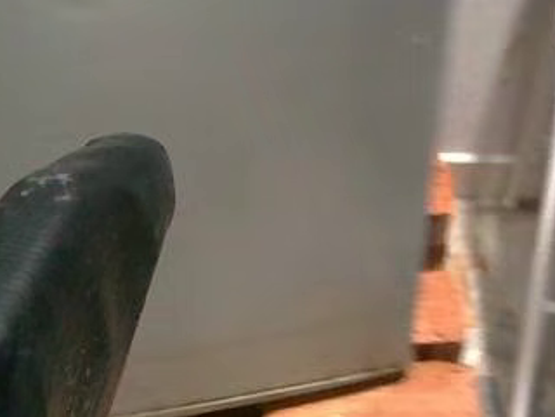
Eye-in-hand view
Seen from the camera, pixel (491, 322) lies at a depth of 38.8 in.
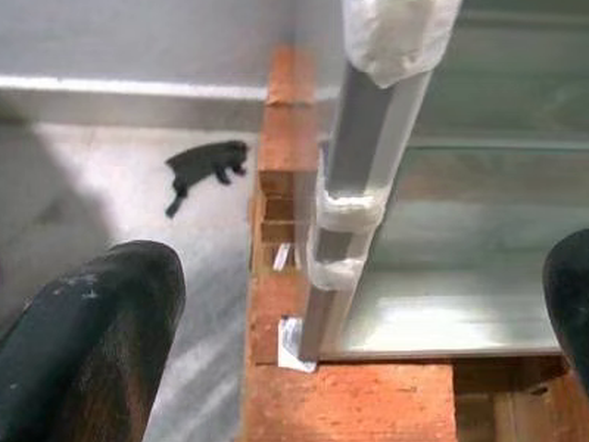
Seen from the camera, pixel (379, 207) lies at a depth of 11.9 in.
